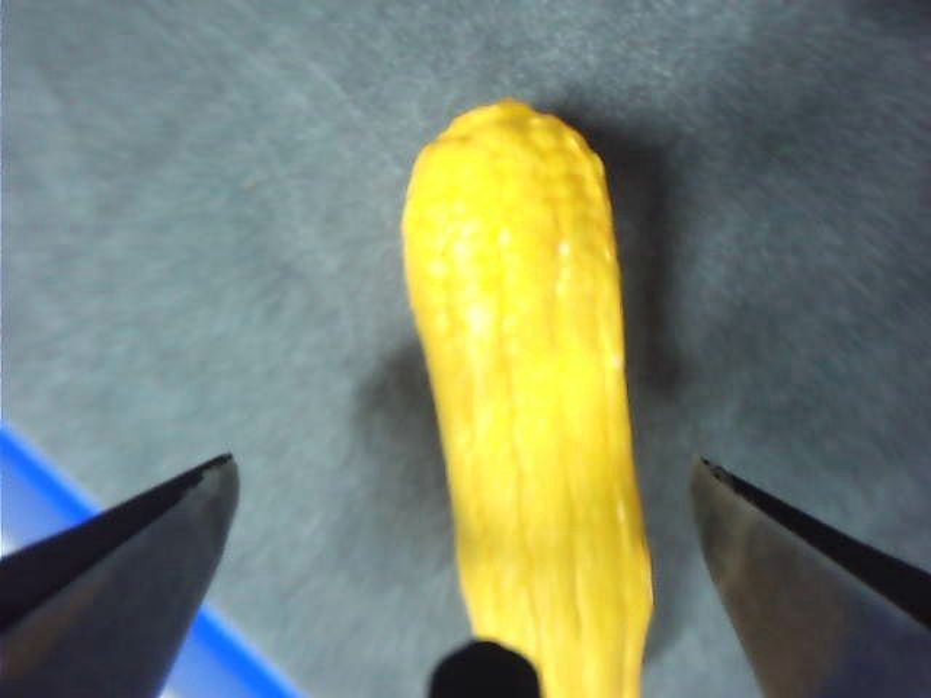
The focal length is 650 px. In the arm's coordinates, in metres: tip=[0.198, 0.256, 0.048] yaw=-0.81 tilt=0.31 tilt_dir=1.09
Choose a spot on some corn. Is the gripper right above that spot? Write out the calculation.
Corn: pixel (531, 394)
Going straight down, the gripper lands at: (482, 504)
Error right in the image ≈ 0.009 m
Error up in the image ≈ 0.021 m
Image right, in the arm's axes = (cos(yaw), sin(yaw)) = (cos(-0.81), sin(-0.81)) = (0.689, -0.724)
Image up, in the arm's axes = (-sin(yaw), cos(yaw)) = (0.724, 0.689)
Move = error right * image right + error up * image up = 0.009 * (0.689, -0.724) + 0.021 * (0.724, 0.689) = (0.021, 0.008) m
New position = tip + move = (0.198, 0.256) + (0.021, 0.008) = (0.219, 0.264) m
Length of the move = sqrt(0.021^2 + 0.008^2) = 0.022 m
Lined up (within 0.02 m)? 0.022 >= 0.02, so no
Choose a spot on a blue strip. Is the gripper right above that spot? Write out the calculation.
Blue strip: pixel (234, 640)
Going straight down, the gripper lands at: (482, 504)
Error right in the image ≈ -0.069 m
Error up in the image ≈ -0.055 m
Image right, in the arm's axes = (cos(yaw), sin(yaw)) = (cos(-0.81), sin(-0.81)) = (0.689, -0.724)
Image up, in the arm's axes = (-sin(yaw), cos(yaw)) = (0.724, 0.689)
Move = error right * image right + error up * image up = -0.069 * (0.689, -0.724) + (-0.055) * (0.724, 0.689) = (-0.087, 0.012) m
New position = tip + move = (0.198, 0.256) + (-0.087, 0.012) = (0.111, 0.268) m
Length of the move = sqrt((-0.087)^2 + 0.012^2) = 0.088 m
Lined up (within 0.02 m)? 0.088 >= 0.02, so no
